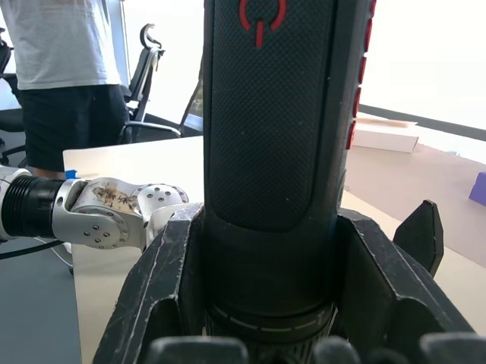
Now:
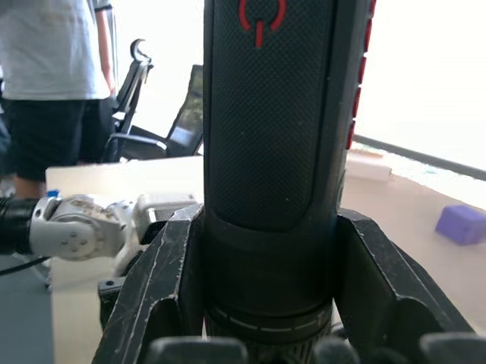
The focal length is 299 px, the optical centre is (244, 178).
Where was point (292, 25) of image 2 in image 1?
on the gripper
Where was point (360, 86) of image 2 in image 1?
on the gripper
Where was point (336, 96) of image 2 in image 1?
on the gripper
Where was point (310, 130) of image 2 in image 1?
on the gripper
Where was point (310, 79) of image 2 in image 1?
on the gripper
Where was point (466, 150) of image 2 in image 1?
out of view
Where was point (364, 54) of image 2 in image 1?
on the gripper
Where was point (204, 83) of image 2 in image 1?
on the gripper
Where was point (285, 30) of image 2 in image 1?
on the gripper
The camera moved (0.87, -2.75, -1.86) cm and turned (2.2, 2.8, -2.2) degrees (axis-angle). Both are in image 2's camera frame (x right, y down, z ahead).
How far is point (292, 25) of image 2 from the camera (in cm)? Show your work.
In image 1: it moves with the camera, so can't triangulate
Depth by eye ≈ 5.5 cm
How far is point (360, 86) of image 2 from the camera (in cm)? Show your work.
In image 1: it moves with the camera, so can't triangulate
Depth by eye ≈ 6.5 cm
